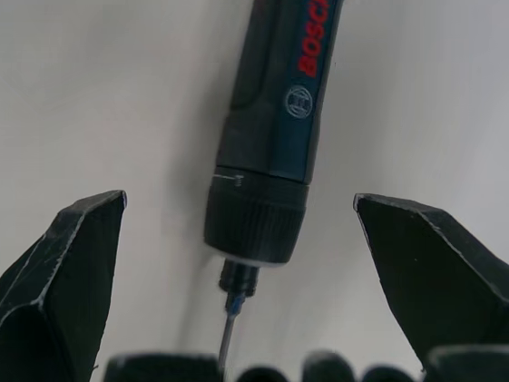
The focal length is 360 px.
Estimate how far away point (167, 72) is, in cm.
13.5
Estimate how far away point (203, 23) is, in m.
0.138
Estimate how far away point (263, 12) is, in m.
0.122
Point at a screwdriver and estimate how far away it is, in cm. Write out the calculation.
Position in the image: (283, 110)
Edges: (218, 146), (313, 166)
Apparent span = √((313 - 218)² + (166 - 146)²) = 97 px
True span ≈ 3.3 cm
Depth = focal length × true span / apparent span = 360 × 3.3 / 97 = 12.2 cm
